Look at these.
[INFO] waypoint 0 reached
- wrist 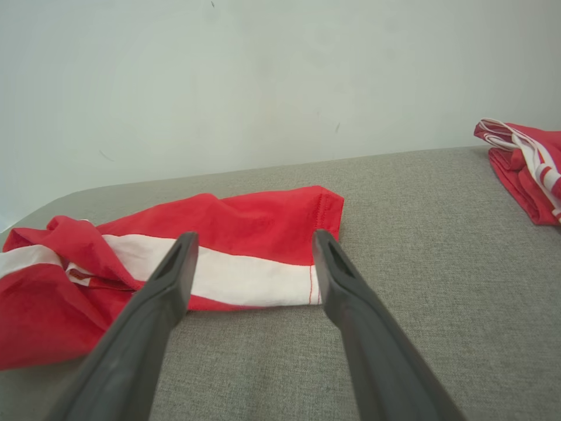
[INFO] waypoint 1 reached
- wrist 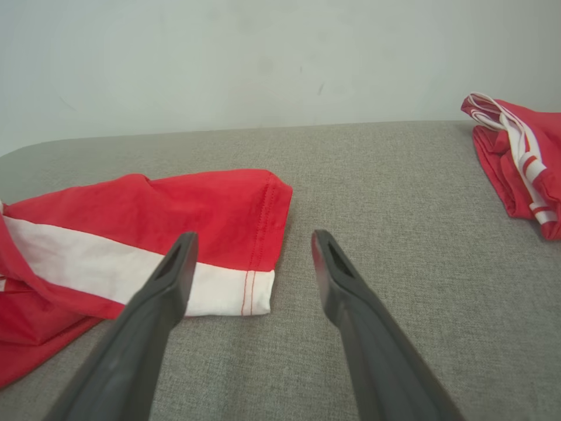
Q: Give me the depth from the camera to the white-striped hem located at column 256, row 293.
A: About 17.1 centimetres
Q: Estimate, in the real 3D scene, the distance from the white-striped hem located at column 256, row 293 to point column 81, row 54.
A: About 61.1 centimetres
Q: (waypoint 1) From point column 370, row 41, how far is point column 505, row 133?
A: About 26.5 centimetres
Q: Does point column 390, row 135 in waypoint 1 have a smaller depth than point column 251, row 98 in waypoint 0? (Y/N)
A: Y
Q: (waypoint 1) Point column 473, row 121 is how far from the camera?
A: About 34.1 centimetres
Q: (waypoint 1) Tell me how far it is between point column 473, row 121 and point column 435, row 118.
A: About 15.1 centimetres
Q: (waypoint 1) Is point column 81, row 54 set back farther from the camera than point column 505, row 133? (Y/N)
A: Y
